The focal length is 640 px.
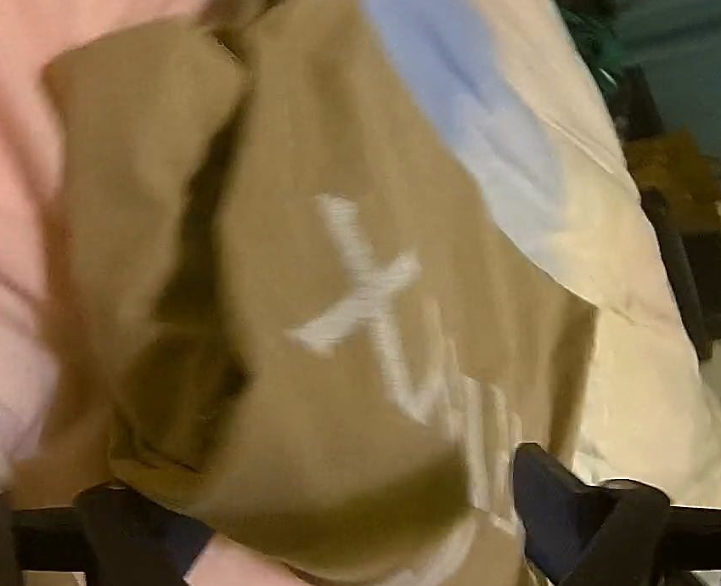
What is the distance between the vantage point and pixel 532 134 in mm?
429

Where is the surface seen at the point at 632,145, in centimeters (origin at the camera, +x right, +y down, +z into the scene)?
(82.7, -45.3, 178.7)

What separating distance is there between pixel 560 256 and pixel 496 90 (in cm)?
13.2

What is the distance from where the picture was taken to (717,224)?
1.693 m

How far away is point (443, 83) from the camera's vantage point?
31.1 centimetres

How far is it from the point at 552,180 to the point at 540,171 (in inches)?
1.00

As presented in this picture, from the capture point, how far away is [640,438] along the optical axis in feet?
2.071

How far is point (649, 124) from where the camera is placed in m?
1.822

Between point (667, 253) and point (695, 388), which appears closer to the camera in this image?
point (695, 388)

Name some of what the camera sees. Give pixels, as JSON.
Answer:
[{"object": "tan shirt", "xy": [304, 220]}]

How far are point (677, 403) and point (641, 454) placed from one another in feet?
0.738

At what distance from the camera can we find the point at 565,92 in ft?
1.876

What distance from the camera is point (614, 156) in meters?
0.690

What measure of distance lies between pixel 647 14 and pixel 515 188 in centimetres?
155.4

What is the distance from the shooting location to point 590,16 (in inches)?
50.30

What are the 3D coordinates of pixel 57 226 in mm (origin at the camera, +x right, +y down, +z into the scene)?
(-67, -15, 129)
